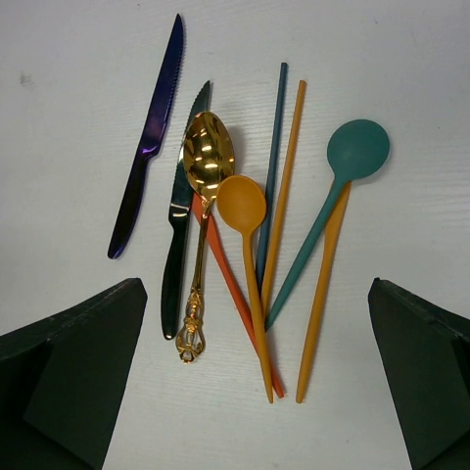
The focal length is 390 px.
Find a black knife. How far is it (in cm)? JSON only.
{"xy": [182, 190], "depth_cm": 31.8}
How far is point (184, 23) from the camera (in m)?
0.32
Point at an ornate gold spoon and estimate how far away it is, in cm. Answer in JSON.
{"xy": [209, 149], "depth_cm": 28.4}
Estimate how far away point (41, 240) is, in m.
0.38
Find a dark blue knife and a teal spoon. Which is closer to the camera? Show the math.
Dark blue knife: at (150, 144), depth: about 32.6 cm
Teal spoon: at (358, 147), depth: about 26.6 cm
Depths: 26.6 < 32.6
Closer: teal spoon
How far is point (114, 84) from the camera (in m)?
0.34
